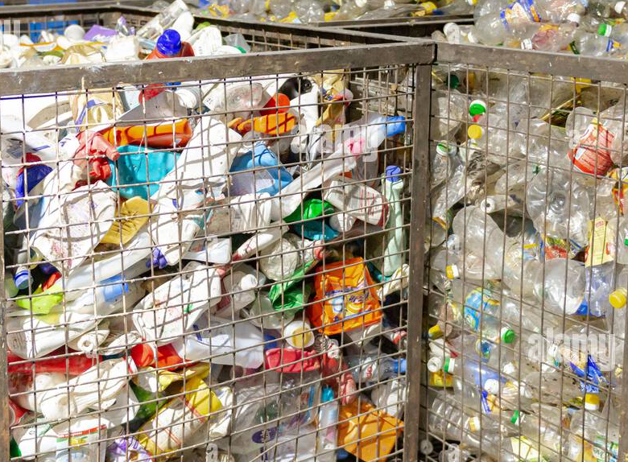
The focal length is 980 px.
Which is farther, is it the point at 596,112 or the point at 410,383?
the point at 410,383

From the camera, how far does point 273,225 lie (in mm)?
1853

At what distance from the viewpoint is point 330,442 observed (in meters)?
2.13

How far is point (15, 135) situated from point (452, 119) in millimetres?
901

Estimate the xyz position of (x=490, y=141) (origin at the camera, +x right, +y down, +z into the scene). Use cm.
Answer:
(38, -19, 208)

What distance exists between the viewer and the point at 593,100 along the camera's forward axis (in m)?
1.95

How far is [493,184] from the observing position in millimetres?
2092

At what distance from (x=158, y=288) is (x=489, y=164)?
0.76 m

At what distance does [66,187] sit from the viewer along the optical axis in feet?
5.52

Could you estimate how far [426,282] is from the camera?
2.20m

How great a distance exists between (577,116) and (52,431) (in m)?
1.14

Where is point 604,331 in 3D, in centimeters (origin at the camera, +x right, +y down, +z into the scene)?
(55, 19, 187)

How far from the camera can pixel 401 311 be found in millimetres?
2130

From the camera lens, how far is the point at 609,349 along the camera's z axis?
1.85 meters

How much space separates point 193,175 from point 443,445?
2.99 ft

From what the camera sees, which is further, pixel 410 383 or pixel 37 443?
pixel 410 383

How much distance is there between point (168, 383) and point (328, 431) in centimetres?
44

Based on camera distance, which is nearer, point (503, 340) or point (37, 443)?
point (37, 443)

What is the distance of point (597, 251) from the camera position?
1842mm

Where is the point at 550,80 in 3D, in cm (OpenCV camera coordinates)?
(45, -29, 185)

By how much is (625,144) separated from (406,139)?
0.47 metres
